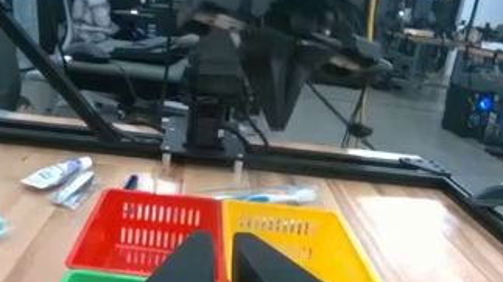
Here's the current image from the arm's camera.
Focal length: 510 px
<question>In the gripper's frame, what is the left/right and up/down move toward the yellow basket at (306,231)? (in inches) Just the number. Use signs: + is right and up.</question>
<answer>+4.2, -7.0</answer>
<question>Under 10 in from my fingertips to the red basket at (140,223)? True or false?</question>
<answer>False</answer>
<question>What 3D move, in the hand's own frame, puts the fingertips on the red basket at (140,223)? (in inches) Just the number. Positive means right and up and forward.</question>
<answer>-2.1, -6.7, +13.5</answer>
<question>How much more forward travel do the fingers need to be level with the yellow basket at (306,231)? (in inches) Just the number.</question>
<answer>13.4</answer>
